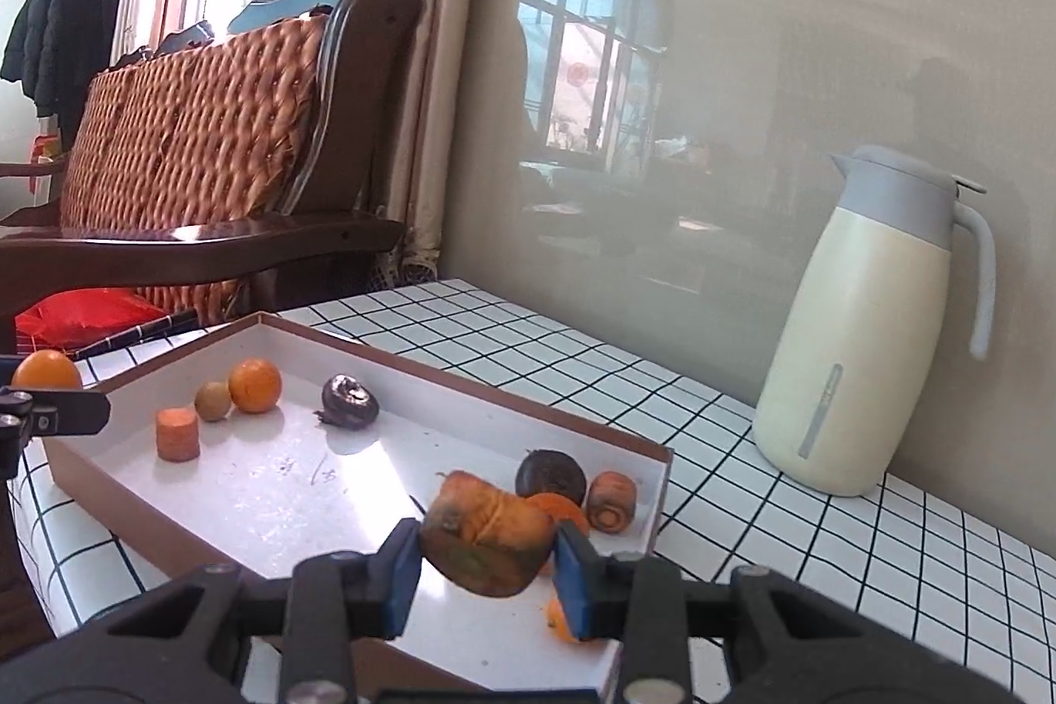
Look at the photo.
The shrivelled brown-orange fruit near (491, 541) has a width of 0.029 m.
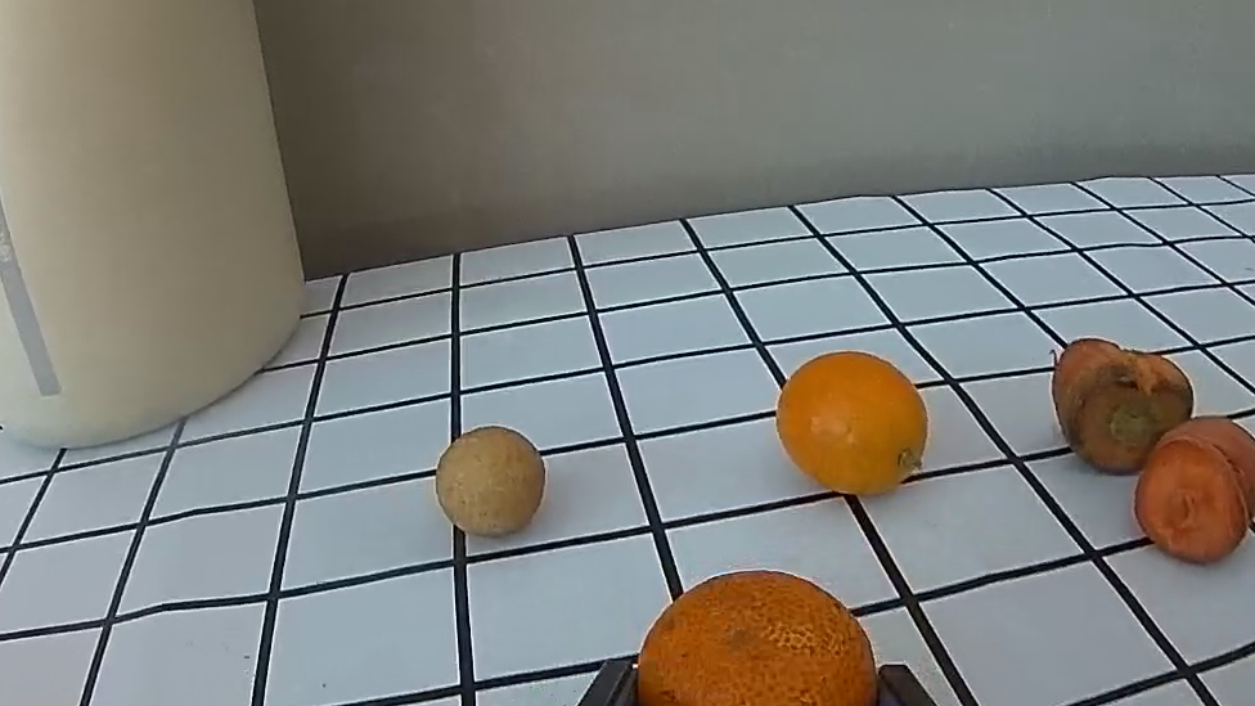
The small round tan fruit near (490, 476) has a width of 0.025 m.
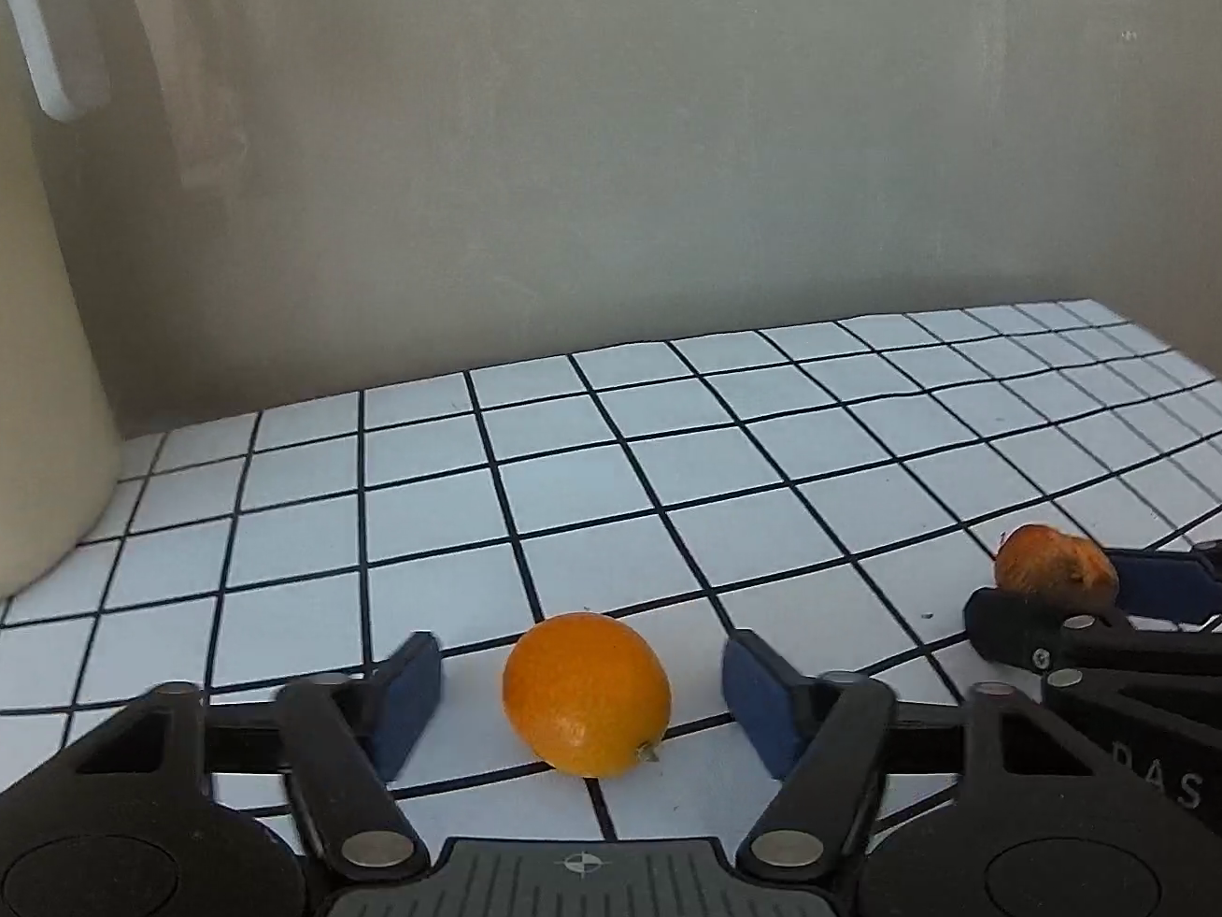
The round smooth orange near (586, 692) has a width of 0.035 m.
